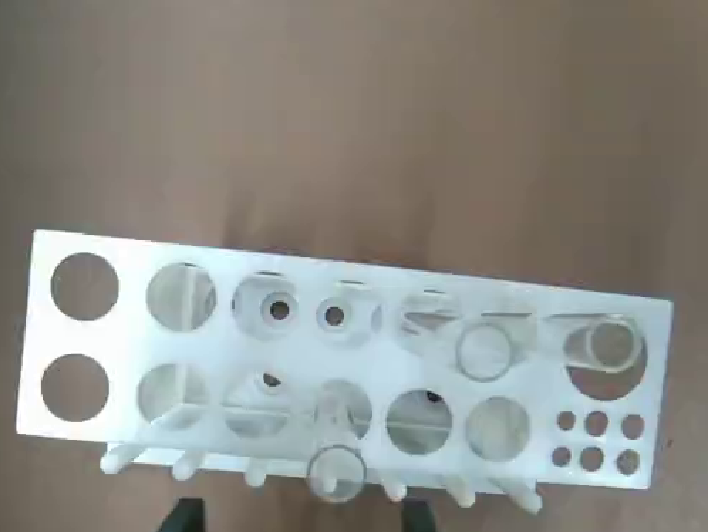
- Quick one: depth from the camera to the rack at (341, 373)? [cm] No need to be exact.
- I'd say 19 cm.
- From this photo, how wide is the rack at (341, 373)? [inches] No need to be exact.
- Somewhere near 3 in.
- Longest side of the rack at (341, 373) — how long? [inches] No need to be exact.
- Around 9 in, longest side.
